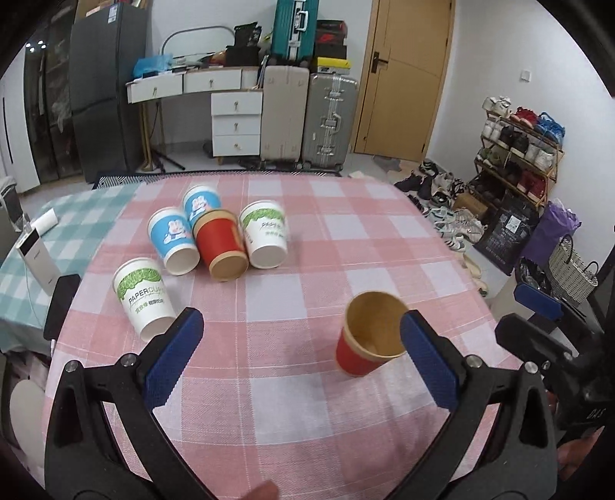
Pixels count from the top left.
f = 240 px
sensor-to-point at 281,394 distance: 8.2 inches
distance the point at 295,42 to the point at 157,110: 51.7 inches
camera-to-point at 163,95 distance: 46.1 inches
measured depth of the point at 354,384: 8.8 inches
